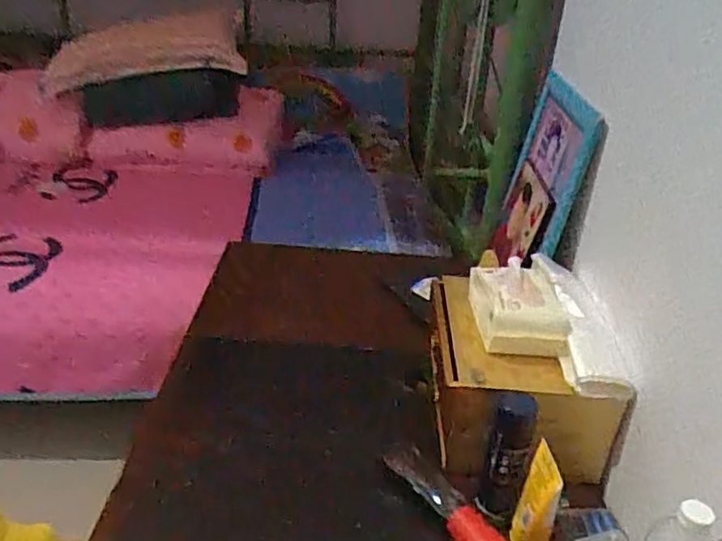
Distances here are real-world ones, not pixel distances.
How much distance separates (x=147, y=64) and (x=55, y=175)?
661mm

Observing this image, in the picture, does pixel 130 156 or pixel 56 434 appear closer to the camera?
pixel 56 434

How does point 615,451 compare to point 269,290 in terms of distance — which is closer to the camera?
point 615,451

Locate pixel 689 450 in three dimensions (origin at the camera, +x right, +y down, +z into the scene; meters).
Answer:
(0.431, 0.236, 0.826)

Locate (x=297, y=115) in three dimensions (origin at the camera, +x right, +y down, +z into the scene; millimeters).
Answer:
(-274, -672, 2733)

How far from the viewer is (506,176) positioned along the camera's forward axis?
1.527 m

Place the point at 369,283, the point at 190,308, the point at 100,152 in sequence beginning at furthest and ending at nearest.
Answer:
the point at 100,152 → the point at 190,308 → the point at 369,283

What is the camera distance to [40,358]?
1770mm

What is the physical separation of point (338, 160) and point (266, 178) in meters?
0.335

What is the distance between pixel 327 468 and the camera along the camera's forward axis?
1.659m

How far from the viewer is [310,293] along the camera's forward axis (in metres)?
1.568

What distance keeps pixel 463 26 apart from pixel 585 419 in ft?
2.477

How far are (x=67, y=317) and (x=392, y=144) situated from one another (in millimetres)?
1462

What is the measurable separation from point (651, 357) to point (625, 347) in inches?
1.61

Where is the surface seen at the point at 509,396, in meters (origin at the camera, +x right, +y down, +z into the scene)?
(0.200, 0.170, 0.850)

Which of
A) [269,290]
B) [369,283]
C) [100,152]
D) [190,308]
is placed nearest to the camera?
[369,283]

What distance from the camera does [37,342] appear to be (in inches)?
69.69

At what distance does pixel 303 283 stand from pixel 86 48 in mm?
1647

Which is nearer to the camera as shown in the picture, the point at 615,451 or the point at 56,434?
the point at 615,451

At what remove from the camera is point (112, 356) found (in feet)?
5.770

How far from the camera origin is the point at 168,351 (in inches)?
69.55

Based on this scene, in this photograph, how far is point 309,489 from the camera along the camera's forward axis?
1.651 metres

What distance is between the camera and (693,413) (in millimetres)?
841
